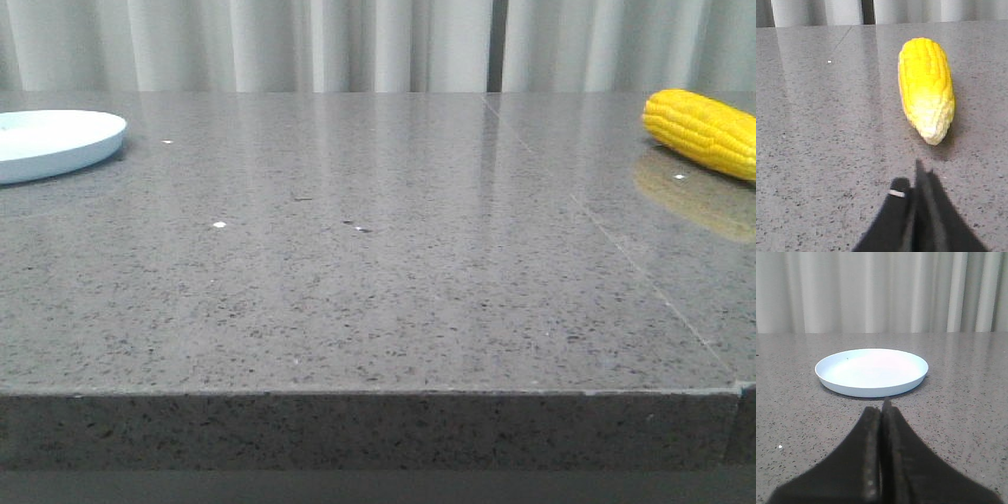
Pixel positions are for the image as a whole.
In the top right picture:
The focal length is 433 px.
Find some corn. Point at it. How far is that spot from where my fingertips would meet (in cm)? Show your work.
Where the fingertips would meet: at (920, 209), depth ≈ 11.7 cm
Corn: at (928, 87), depth ≈ 34.7 cm
Forward = object depth − fingertip depth = 34.7 − 11.7 = 23.0 cm
Right of the fingertips ≈ 1.2 cm
Down from the fingertips ≈ -3.4 cm
Distance = √(forward² + right² + down²) = √(23.0² + 1.2² + (-3.4)²) = 23.3 cm
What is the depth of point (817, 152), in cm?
34.2
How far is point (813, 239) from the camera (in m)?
0.25
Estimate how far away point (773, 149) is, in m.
0.35
